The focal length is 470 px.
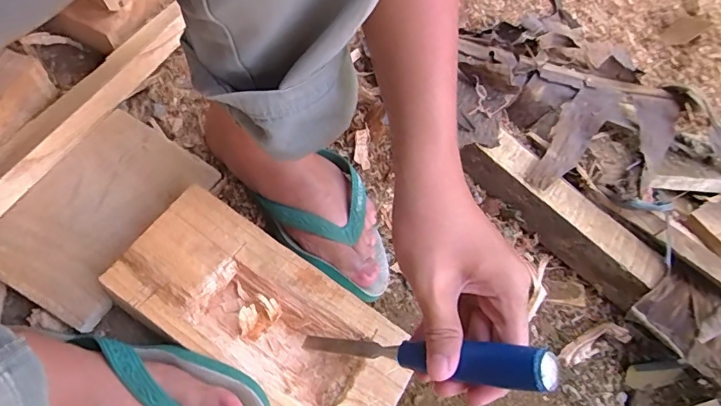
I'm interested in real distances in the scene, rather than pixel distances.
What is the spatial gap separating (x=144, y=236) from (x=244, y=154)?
11.2 cm

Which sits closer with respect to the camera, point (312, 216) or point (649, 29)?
point (312, 216)

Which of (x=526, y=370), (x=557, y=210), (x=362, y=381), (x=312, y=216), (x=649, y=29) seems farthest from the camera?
(x=649, y=29)

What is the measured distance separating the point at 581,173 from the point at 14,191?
566 millimetres

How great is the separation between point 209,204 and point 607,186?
41.8cm

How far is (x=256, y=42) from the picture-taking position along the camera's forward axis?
281 mm

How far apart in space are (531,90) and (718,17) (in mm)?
408

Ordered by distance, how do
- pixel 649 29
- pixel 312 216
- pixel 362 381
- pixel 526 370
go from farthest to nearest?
pixel 649 29 > pixel 312 216 > pixel 362 381 > pixel 526 370

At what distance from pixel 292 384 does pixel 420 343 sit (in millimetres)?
132

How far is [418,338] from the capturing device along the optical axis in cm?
32.0

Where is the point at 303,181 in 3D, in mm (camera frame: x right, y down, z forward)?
(-53, -20, 439)

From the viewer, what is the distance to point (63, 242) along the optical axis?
42.3 cm

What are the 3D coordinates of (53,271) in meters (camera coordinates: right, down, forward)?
(-0.270, 0.060, 0.411)

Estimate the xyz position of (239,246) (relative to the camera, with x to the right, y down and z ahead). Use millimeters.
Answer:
(-109, 39, 420)

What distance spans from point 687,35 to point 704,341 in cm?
45.0

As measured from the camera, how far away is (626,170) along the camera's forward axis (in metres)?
0.50

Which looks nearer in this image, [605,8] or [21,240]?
[21,240]

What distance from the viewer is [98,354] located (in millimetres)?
350

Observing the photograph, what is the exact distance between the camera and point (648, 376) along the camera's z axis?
507mm

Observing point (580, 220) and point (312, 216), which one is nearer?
point (312, 216)

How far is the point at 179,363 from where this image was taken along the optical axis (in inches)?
14.24

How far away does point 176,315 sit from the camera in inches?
14.97

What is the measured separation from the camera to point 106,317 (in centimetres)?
42.1
